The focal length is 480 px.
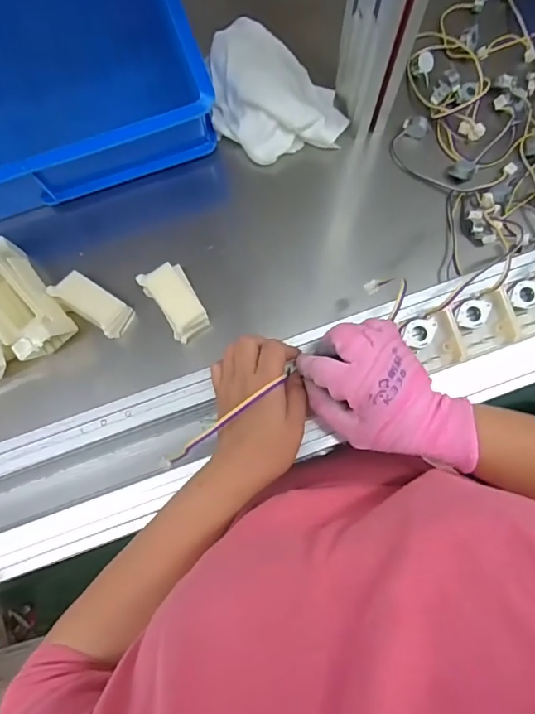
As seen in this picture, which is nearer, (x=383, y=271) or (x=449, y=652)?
(x=449, y=652)

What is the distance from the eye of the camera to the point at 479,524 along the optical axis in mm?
251

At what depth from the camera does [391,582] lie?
237 mm

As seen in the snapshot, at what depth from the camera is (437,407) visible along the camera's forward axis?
1.193ft

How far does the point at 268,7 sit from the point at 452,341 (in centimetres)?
92.3

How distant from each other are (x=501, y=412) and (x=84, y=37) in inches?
27.25

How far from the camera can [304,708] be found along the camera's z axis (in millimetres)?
196

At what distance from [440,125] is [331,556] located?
0.557m

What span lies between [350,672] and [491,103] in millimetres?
657

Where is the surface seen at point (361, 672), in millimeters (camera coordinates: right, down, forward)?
(40, 135, 205)

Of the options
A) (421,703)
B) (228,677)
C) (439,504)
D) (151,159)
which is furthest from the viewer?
(151,159)

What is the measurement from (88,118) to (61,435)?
46.4 cm

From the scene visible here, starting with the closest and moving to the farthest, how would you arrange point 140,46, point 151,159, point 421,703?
point 421,703 < point 151,159 < point 140,46

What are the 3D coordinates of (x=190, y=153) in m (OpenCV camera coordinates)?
(-0.097, -0.254, 0.599)

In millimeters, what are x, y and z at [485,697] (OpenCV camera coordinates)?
(84, 131, 185)

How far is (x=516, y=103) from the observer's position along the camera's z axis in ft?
1.956

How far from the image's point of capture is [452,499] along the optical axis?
27.8cm

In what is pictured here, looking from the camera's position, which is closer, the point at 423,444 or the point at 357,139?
the point at 423,444

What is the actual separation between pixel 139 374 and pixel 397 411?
13.74 inches

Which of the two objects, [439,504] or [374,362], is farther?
[374,362]

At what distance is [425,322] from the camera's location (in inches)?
16.43

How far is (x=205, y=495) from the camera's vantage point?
1.152 ft

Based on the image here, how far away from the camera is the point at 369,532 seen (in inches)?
10.76
